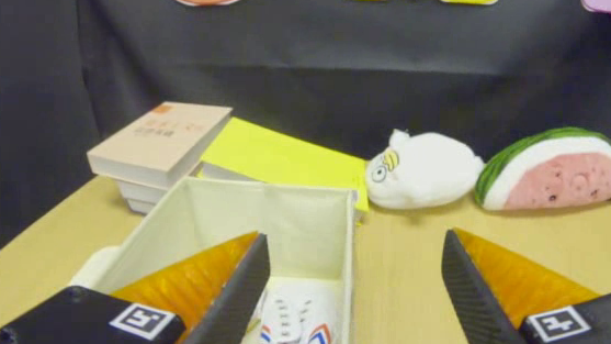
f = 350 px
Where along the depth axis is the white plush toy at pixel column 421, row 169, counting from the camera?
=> approximately 51.0 cm
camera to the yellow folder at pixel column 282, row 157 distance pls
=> approximately 56.2 cm
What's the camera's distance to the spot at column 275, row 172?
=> approximately 52.1 cm
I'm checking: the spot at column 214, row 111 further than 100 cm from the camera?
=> no
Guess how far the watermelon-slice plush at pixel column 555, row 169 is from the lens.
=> approximately 45.1 cm
